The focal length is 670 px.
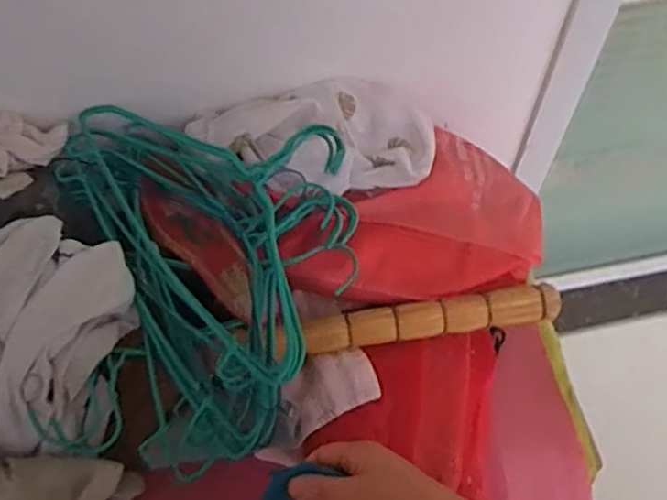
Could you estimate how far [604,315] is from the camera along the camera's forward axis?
1.765 metres

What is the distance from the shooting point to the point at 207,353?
70.8cm

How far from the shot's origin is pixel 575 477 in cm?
79.6

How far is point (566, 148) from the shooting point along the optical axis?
1.471m

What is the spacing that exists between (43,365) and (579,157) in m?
1.219

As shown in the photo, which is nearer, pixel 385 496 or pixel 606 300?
pixel 385 496

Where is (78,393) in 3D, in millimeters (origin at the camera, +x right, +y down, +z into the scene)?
(-249, 140, 652)

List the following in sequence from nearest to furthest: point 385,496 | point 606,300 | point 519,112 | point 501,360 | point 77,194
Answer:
point 385,496, point 77,194, point 501,360, point 519,112, point 606,300

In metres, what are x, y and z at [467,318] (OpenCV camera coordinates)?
(0.154, 0.078, 0.763)

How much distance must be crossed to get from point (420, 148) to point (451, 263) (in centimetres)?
14.1

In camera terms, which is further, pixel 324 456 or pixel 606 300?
pixel 606 300

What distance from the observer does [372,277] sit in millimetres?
762

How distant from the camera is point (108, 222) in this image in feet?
2.436

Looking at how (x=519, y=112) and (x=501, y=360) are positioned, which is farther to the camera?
(x=519, y=112)

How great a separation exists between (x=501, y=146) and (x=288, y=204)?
1.337 ft

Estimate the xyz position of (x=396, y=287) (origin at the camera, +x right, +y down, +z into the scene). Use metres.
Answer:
(0.073, 0.043, 0.768)

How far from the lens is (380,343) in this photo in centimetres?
75.2

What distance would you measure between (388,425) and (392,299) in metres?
0.142

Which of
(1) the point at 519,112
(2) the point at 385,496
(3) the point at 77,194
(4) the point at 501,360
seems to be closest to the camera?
(2) the point at 385,496

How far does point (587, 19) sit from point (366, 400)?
1.737ft

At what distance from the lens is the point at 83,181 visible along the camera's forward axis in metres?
0.758

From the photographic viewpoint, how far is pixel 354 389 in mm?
714
